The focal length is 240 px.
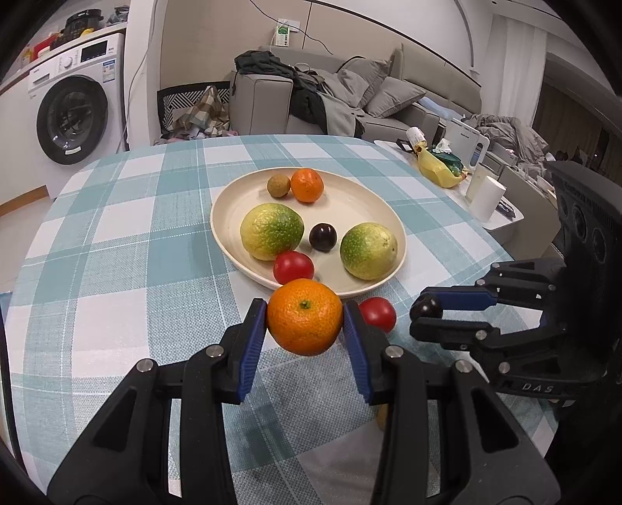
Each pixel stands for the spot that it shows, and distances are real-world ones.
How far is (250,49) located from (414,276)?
5.981ft

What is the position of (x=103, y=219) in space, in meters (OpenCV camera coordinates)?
(-0.243, -0.028, 0.212)

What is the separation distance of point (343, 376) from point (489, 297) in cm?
11.9

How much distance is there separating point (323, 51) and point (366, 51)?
16.88 inches

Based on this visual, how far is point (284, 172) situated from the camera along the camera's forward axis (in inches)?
11.71

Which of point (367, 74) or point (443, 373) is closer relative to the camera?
point (443, 373)

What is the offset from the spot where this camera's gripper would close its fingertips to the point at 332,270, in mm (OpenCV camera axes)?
(25, -10, 83)

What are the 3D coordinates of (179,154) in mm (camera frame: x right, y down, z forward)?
(-216, -153, 352)

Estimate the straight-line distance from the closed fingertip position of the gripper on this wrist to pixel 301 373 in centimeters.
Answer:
5.5

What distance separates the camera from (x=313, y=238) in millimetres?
221

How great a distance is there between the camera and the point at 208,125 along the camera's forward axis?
53.79 inches

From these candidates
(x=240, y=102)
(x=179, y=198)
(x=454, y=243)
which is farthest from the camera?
(x=240, y=102)

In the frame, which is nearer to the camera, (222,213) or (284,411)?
(284,411)

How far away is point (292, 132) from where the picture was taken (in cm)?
110.7

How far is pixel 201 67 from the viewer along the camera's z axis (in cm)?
121.7

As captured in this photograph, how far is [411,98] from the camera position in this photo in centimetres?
133.5

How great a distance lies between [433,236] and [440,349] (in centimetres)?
17.0

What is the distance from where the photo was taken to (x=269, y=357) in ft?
0.489

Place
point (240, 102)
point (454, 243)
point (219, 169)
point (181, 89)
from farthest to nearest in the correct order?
point (181, 89) > point (240, 102) > point (219, 169) > point (454, 243)

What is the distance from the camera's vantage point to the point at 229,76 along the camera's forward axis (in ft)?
4.439

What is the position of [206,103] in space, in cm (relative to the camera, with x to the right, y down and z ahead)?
(-66.2, -94.2, 131.8)

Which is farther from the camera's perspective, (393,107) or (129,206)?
(393,107)

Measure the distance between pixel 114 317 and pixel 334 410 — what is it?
0.586 feet

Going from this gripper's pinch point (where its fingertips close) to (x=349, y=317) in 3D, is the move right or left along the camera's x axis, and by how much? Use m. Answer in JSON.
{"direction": "right", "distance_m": 0.021}

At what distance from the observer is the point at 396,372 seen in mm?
68

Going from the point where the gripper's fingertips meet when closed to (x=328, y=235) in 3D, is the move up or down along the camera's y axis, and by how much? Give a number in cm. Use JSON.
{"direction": "up", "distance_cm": 4.1}

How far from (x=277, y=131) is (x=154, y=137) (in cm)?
77.6
